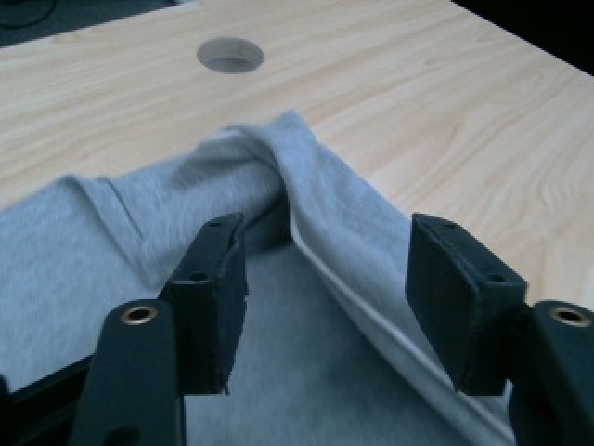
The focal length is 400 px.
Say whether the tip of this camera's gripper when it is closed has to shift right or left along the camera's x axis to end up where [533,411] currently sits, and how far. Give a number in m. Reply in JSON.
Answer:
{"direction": "right", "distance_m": 0.032}

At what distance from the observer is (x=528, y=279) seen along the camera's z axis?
21.2cm

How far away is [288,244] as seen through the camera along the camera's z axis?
0.675ft

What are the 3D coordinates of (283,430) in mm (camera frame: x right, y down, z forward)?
(-5, 77, 149)

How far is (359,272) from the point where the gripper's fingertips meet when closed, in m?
0.06

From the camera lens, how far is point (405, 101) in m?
0.29

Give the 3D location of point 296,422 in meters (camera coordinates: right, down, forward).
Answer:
(-0.001, 0.076, 0.152)

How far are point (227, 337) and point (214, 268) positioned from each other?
0.01 meters

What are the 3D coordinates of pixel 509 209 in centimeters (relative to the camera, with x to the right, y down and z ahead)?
(12.6, -0.8, 24.1)

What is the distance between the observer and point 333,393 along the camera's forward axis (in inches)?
6.44

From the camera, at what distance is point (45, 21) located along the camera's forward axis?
4.657ft

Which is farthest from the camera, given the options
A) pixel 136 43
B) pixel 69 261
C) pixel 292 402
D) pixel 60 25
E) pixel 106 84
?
pixel 60 25

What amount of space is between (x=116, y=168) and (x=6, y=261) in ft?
0.23

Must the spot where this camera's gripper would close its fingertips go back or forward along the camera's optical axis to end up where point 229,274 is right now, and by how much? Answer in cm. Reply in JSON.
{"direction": "back", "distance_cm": 3.3}

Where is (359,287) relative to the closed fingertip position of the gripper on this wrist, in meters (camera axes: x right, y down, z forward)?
(0.019, 0.020, 0.058)

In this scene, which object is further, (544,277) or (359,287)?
(544,277)

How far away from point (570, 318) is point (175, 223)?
0.547 ft

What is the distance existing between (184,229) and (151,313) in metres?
0.13

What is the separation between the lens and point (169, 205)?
203 millimetres

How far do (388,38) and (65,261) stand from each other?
305mm

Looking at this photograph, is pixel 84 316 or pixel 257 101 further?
pixel 257 101

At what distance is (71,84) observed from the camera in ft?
0.85

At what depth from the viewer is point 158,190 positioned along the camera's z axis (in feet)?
0.69

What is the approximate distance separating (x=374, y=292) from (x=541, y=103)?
248 mm

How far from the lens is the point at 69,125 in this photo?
0.780ft

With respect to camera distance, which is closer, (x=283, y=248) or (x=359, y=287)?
(x=359, y=287)

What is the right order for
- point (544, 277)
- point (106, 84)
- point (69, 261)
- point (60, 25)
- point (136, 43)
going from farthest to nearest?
1. point (60, 25)
2. point (136, 43)
3. point (106, 84)
4. point (544, 277)
5. point (69, 261)
